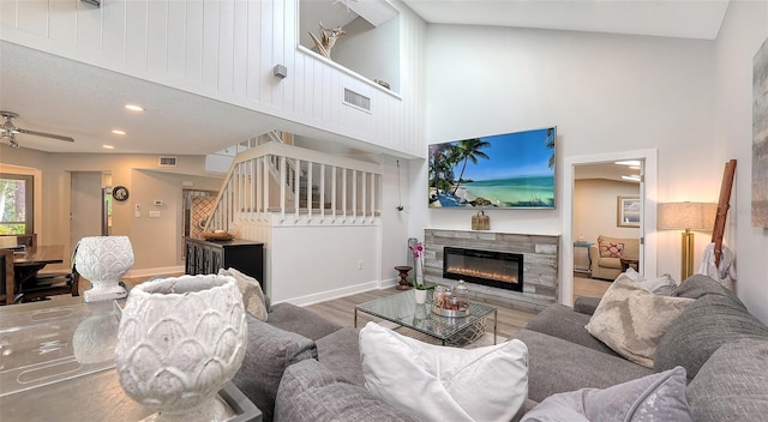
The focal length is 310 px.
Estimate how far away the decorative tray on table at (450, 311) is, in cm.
253.3
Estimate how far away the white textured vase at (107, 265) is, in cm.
124.0
